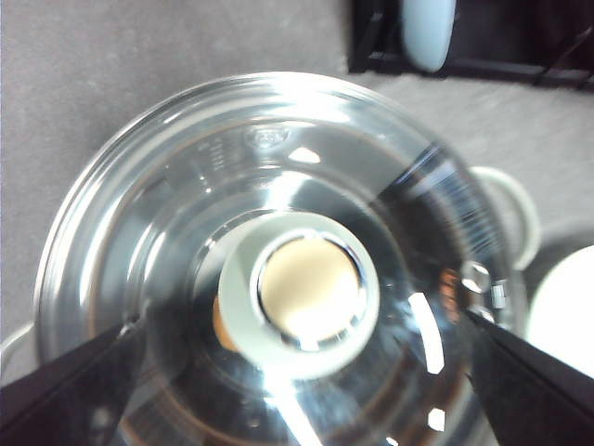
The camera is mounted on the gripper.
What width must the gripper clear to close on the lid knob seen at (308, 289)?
39 mm
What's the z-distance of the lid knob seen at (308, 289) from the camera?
162 mm
